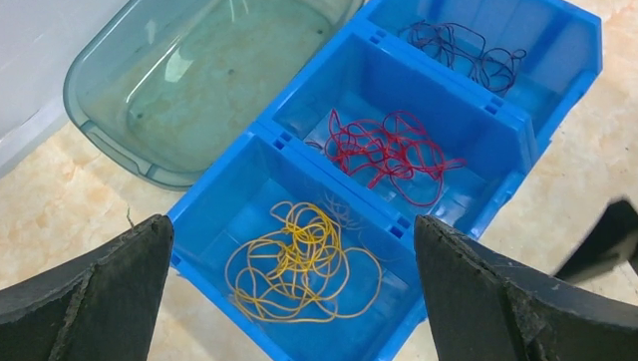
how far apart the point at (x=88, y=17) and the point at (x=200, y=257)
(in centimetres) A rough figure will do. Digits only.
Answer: 34
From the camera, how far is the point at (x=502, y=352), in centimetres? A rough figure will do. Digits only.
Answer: 9
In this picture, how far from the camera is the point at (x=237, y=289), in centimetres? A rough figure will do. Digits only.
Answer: 46
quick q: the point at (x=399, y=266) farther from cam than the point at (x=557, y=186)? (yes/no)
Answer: No
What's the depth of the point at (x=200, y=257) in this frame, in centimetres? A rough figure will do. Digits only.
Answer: 47
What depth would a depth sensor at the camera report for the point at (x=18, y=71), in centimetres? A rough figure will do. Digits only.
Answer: 50
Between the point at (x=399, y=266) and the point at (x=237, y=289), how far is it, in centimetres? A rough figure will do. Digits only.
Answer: 17
